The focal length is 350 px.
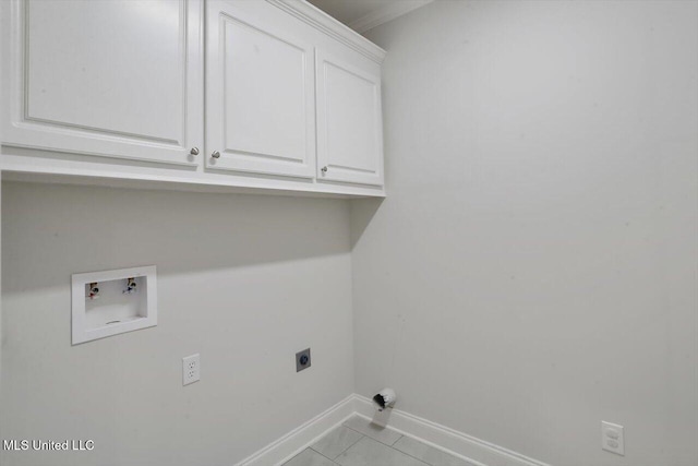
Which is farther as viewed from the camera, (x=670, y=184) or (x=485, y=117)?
(x=485, y=117)

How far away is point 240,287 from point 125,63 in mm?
995

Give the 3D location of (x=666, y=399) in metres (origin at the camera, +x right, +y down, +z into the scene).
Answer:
(1.20, 0.63, 1.33)

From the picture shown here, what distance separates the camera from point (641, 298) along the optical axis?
4.49ft

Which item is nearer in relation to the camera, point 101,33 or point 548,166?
point 101,33

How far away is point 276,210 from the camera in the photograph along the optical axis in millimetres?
1840

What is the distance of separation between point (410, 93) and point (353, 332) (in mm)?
1487

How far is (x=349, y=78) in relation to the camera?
1807 millimetres

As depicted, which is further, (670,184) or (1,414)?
(670,184)

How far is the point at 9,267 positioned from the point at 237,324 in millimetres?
834

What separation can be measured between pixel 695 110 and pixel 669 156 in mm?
169

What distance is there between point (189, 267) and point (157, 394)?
50 centimetres

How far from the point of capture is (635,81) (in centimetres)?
137

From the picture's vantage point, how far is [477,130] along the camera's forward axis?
175cm

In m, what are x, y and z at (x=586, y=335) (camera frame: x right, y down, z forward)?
(1.00, 0.43, 1.49)

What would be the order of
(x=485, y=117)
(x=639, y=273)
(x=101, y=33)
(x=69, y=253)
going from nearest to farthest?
(x=101, y=33) → (x=69, y=253) → (x=639, y=273) → (x=485, y=117)

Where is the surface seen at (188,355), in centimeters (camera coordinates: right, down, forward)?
(-67, 51, 146)

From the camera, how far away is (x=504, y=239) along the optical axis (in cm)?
169

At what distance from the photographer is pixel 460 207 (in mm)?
1814

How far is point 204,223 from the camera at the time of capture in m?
1.54

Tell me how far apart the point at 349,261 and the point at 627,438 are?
154 cm

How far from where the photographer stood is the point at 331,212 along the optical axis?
214 centimetres

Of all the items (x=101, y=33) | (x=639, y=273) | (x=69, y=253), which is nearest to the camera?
(x=101, y=33)
